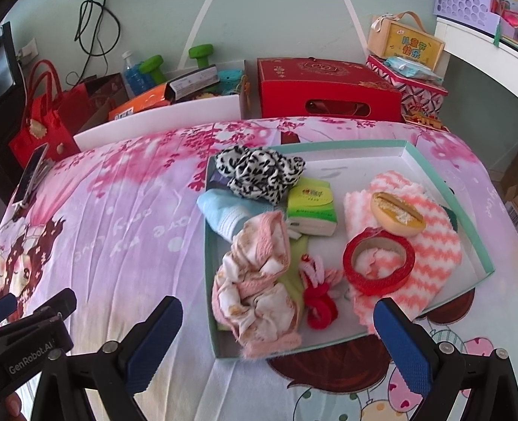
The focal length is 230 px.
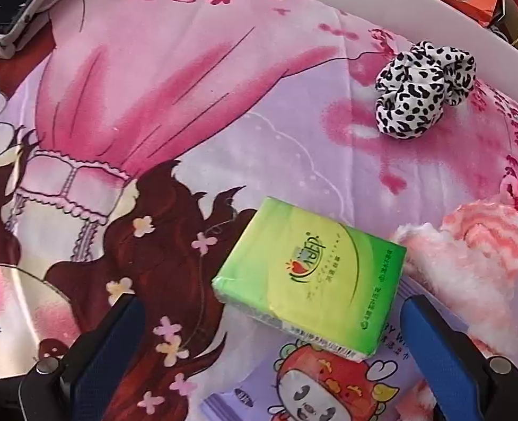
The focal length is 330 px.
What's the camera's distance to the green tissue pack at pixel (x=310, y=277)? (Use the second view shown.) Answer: The camera sees the green tissue pack at pixel (x=310, y=277) at a depth of 11.6cm.
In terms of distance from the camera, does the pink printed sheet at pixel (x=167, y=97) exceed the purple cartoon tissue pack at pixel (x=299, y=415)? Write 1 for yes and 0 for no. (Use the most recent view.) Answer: 1
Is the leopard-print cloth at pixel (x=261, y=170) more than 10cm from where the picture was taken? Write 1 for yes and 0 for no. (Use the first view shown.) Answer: 1
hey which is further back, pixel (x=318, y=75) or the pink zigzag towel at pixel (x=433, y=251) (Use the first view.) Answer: Of pixel (x=318, y=75) and the pink zigzag towel at pixel (x=433, y=251), the one sitting further away is pixel (x=318, y=75).
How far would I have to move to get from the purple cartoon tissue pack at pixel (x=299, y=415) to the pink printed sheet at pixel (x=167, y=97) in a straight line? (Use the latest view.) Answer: The purple cartoon tissue pack at pixel (x=299, y=415) and the pink printed sheet at pixel (x=167, y=97) are 17.1cm apart.
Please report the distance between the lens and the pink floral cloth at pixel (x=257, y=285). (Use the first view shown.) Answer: The pink floral cloth at pixel (x=257, y=285) is at a depth of 15.3cm.
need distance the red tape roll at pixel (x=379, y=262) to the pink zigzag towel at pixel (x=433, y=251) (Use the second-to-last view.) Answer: The real-world distance between the red tape roll at pixel (x=379, y=262) and the pink zigzag towel at pixel (x=433, y=251) is approximately 5.7cm.
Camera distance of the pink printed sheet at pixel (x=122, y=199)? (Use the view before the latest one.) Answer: The distance between the lens and the pink printed sheet at pixel (x=122, y=199) is 29.5cm.
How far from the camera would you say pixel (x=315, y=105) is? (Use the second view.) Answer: Seen from the camera, pixel (x=315, y=105) lies at a depth of 18.7cm.
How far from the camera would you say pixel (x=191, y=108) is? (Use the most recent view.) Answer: The distance from the camera to pixel (x=191, y=108) is 17.2cm.
